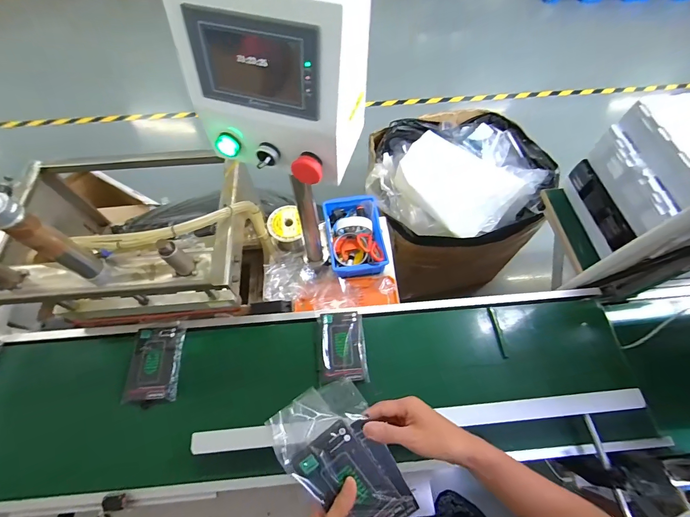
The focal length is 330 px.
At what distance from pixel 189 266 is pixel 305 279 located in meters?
0.310

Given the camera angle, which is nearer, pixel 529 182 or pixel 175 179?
pixel 529 182

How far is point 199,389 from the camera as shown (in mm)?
601

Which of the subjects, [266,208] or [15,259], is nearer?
[15,259]

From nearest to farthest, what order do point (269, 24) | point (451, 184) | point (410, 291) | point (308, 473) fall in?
1. point (269, 24)
2. point (308, 473)
3. point (451, 184)
4. point (410, 291)

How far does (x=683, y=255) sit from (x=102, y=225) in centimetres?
118.5

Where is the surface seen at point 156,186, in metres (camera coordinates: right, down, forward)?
(-0.976, -0.371, 1.708)

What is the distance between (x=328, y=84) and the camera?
0.327m

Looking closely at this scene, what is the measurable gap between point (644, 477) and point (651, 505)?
93mm

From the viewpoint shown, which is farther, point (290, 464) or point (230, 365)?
point (230, 365)

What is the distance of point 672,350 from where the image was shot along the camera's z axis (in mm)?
701

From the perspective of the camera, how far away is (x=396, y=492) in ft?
1.328

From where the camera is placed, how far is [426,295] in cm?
168.5

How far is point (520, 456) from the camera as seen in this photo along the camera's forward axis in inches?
24.14

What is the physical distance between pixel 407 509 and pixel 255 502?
332 mm

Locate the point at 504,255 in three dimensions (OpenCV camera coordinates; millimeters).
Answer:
(649, -13, 1342)

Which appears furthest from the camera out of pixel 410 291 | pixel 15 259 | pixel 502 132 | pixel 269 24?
pixel 410 291

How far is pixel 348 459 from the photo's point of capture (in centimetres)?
39.5

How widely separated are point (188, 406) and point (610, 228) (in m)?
0.956

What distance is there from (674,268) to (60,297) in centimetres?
105.1

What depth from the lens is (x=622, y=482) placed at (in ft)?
1.597

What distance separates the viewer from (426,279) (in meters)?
1.638

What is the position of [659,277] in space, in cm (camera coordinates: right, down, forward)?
(61.7, 3.8, 64.8)
